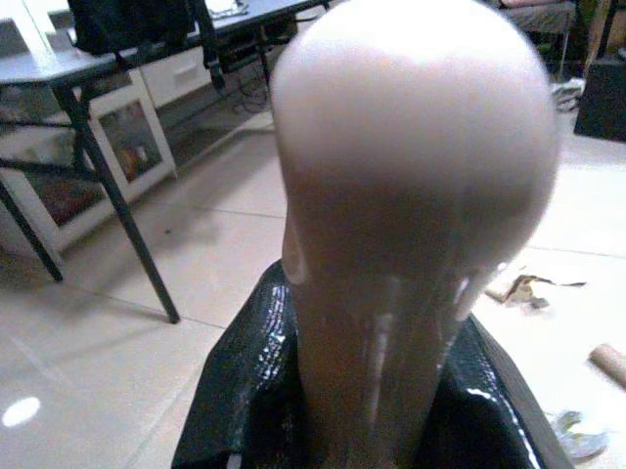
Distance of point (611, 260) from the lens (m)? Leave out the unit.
1.023
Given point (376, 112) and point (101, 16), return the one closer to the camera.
point (376, 112)
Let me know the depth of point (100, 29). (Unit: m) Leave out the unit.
0.805
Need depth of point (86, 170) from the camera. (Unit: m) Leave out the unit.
0.860
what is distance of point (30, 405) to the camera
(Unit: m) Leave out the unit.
0.925
